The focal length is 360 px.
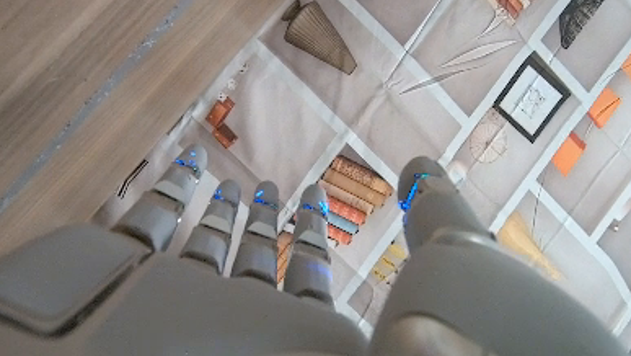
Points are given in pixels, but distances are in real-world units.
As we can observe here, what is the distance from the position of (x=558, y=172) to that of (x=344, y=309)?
1.426 ft

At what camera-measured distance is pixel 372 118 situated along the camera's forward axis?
1.987 feet

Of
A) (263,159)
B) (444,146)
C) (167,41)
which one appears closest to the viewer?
(167,41)

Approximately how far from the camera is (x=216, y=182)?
544 millimetres

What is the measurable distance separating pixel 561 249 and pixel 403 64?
41.4 centimetres

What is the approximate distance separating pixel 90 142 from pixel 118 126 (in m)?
0.036

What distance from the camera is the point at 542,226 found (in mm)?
681

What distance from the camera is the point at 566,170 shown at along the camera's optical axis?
69.0 centimetres

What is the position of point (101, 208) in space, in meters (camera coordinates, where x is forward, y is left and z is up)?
(0.495, 0.313, -0.041)

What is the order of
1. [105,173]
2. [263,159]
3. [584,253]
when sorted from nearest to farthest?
[105,173], [263,159], [584,253]

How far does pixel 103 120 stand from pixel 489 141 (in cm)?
59.4

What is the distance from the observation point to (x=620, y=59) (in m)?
0.714

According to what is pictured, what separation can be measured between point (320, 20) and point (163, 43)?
340mm

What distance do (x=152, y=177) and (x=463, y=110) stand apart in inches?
20.28

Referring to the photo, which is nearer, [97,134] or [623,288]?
[97,134]

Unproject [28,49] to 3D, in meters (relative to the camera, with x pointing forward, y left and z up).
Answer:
(0.168, 0.144, 0.059)

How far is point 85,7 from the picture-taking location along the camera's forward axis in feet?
0.608

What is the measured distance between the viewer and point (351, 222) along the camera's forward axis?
59.9 centimetres

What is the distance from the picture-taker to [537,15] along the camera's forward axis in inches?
26.67

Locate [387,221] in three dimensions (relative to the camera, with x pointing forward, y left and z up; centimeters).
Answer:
(61.3, -11.4, -6.7)

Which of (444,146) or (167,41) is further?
(444,146)

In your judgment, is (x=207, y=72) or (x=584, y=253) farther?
(x=584, y=253)

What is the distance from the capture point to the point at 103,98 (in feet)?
0.891
